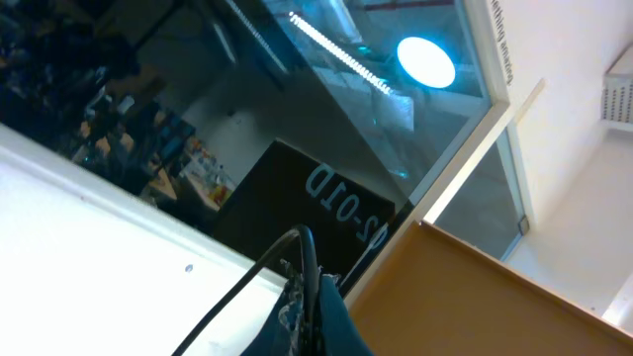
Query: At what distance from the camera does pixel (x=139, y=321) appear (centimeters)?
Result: approx. 63.0cm
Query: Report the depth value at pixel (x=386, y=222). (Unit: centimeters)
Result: approx. 107.2cm
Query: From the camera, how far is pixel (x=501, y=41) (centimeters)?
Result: approx. 100.7cm
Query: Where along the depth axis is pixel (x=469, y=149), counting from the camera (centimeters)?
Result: approx. 118.1cm
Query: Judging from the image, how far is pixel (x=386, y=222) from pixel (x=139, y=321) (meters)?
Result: approx. 0.743m
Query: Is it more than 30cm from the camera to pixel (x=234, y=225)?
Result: yes
